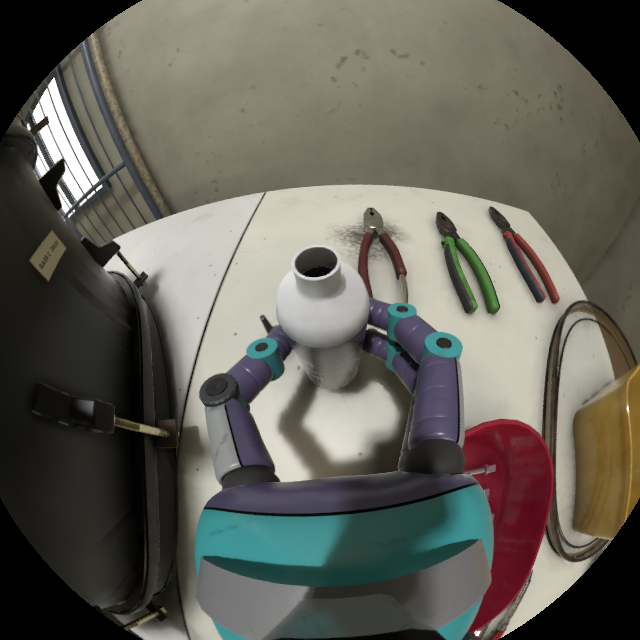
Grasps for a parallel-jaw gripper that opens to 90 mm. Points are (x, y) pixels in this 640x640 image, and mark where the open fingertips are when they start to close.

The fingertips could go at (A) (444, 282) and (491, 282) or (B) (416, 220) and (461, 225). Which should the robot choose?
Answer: A

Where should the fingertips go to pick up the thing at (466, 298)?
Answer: [[428, 244], [479, 253]]

